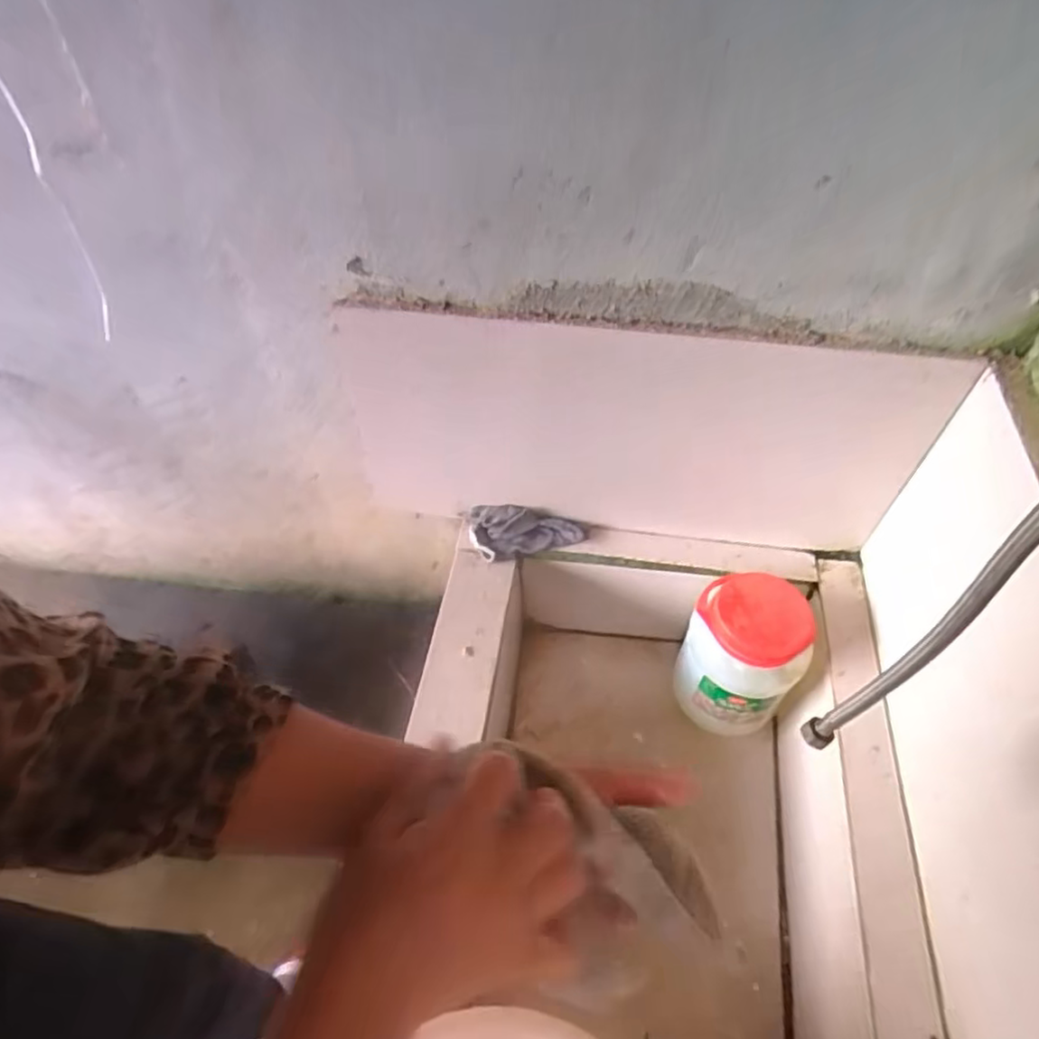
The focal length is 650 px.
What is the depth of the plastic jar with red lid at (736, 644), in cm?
99.6
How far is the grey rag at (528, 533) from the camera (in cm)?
106.5
